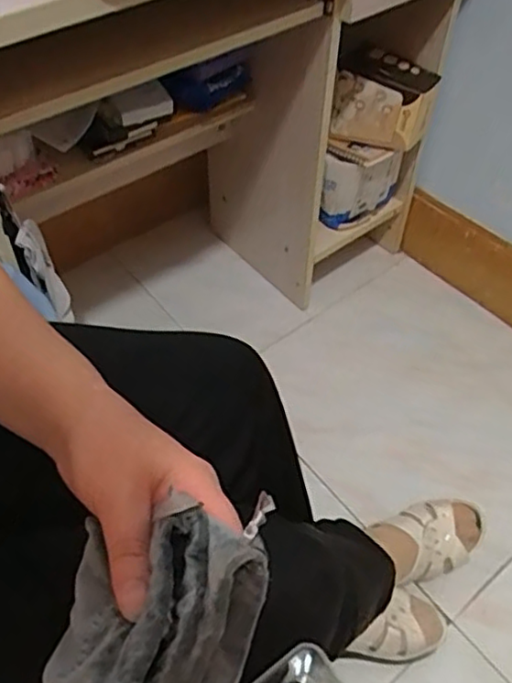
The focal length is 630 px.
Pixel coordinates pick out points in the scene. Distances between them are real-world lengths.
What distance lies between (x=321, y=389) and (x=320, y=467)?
0.14 meters

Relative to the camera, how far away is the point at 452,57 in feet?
3.81

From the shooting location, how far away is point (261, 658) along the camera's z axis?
1.406 feet

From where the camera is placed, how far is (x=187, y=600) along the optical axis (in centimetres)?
27.9

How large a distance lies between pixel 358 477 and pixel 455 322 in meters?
0.38

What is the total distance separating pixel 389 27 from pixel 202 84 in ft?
1.00

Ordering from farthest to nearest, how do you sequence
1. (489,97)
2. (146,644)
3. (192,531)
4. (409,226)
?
(409,226)
(489,97)
(192,531)
(146,644)

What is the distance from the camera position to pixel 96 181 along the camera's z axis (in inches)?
37.62

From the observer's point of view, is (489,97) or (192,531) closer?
(192,531)

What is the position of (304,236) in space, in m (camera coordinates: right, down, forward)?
(0.087, -0.192, 1.137)

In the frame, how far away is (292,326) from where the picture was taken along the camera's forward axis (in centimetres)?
123.7

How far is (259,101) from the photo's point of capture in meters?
1.02

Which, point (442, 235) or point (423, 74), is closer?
point (423, 74)

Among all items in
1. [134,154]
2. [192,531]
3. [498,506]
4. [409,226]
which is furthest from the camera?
[409,226]

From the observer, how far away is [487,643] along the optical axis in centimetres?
90.6

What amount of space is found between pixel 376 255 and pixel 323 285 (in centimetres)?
13.4

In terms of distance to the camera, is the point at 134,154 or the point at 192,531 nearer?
the point at 192,531

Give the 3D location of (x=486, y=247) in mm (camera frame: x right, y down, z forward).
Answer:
(420, -175, 1177)

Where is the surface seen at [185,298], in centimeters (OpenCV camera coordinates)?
(-14.6, -9.1, 128.6)

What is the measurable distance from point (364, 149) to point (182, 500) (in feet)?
2.92

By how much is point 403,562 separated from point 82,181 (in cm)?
70.5

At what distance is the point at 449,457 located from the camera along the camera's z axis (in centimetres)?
108.5

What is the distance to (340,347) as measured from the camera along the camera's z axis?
3.952 feet
